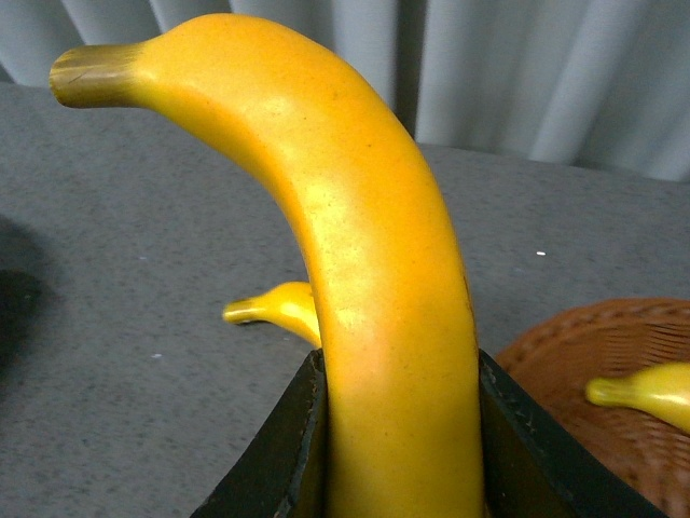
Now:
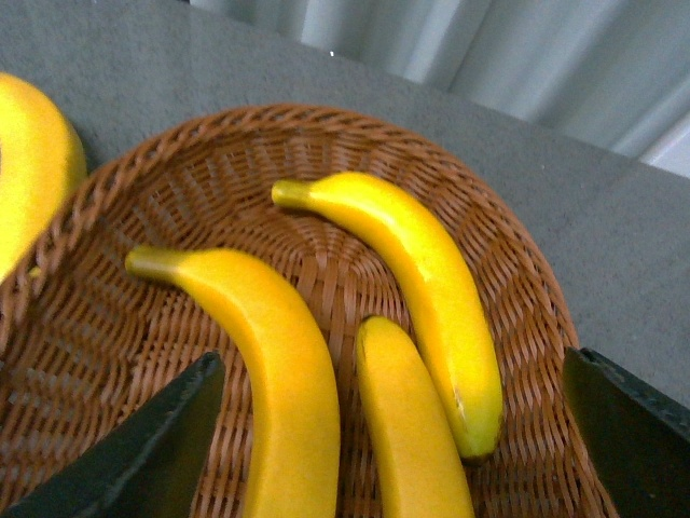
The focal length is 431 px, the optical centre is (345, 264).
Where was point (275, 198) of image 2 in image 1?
[593, 399]
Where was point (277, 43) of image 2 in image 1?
[511, 166]
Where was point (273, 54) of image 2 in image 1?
[511, 181]
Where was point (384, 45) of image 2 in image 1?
[626, 140]
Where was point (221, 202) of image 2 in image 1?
hidden
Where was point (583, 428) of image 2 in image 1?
on the gripper
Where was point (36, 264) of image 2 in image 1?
out of view
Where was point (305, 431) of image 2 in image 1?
out of view
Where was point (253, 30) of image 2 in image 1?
[483, 156]
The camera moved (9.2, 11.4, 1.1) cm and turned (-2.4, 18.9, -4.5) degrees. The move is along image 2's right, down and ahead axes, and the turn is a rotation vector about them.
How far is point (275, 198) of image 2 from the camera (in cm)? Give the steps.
In image 1: (593, 399)
Lens distortion: small
With the camera's turn undone = (593, 399) rotated by (2.4, -18.9, 4.5) degrees = (418, 377)
Parallax in y = 377 - 198 = 179 px
Pixels from centre = 377 - 264 = 113 px
Depth = (focal length × move down - pixels from centre × move ahead) / parallax = (431 × 11.4 - 113 × 1.1) / 179 = (4913.4 - 124.3) / 179 = 4789.1 / 179 = 26.8 cm
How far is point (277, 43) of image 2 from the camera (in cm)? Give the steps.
In image 1: (511, 166)
Lens distortion: small
With the camera's turn undone = (511, 166) rotated by (2.4, -18.9, 4.5) degrees = (369, 161)
Parallax in y = 161 - 43 = 118 px
Pixels from centre = 161 - 264 = -103 px
Depth = (focal length × move down - pixels from centre × move ahead) / parallax = (431 × 11.4 - (-103) × 1.1) / 118 = (4913.4 - (-113.3)) / 118 = 5026.7 / 118 = 42.6 cm
